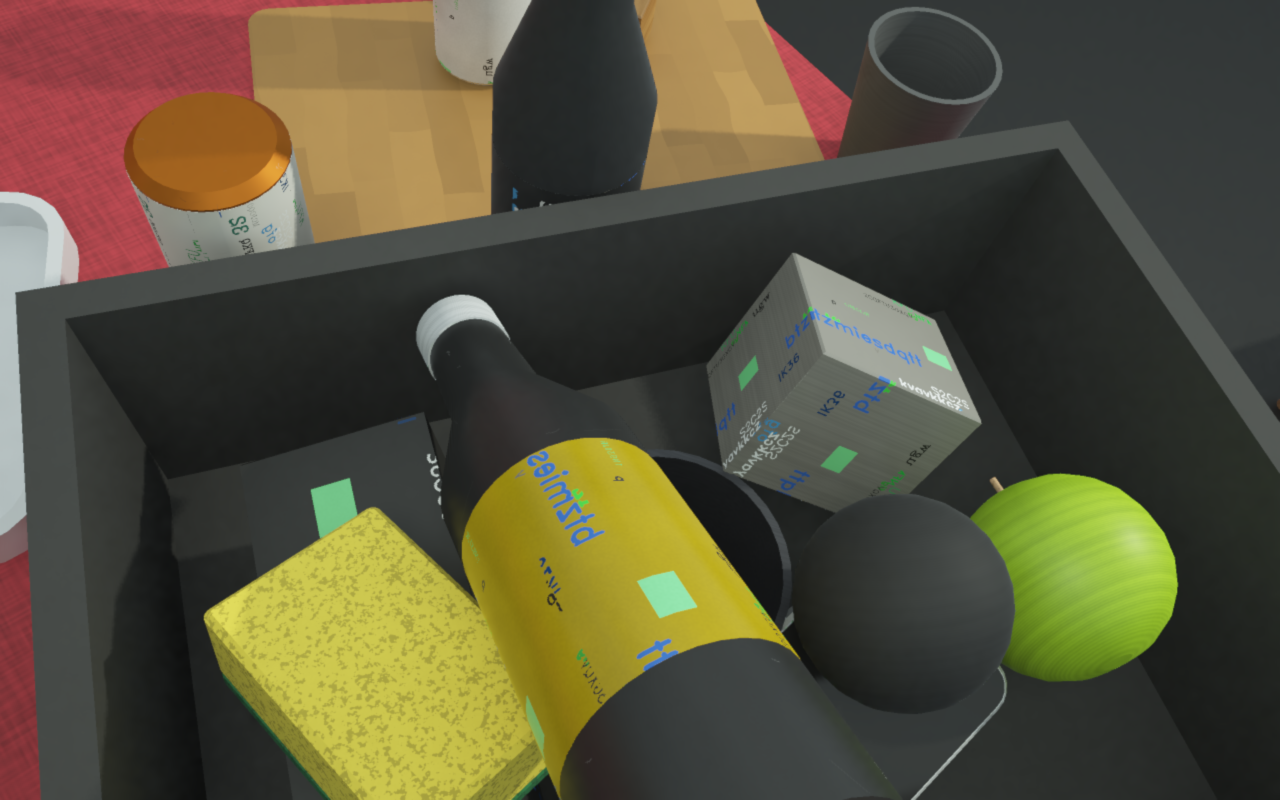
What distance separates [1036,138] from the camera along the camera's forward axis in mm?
409

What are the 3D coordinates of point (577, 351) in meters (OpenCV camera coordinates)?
(-0.027, -0.021, 0.425)

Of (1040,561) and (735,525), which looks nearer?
(1040,561)

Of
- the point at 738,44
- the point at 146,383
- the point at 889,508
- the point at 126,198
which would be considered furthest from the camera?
the point at 738,44

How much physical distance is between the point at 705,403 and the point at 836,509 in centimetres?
10.6

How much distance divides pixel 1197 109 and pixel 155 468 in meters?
2.155

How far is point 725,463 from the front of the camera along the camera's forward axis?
35.7 centimetres

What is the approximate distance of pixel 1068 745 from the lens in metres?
0.404

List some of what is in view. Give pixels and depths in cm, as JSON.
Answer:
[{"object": "cup", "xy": [925, 67], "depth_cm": 52.1}, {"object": "bottle", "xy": [618, 598], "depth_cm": 21.1}]

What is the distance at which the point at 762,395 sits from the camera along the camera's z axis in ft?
1.148

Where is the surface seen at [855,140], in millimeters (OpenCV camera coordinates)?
(112, -135, 516)

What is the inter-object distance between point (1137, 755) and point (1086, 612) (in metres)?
0.135

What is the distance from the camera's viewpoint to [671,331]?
0.436 meters

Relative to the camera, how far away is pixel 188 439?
0.387 metres

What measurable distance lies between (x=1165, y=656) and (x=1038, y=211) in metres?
0.194

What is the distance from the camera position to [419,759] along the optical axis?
0.242 m

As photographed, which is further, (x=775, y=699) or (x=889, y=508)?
(x=889, y=508)

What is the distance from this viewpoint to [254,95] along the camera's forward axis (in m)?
0.518
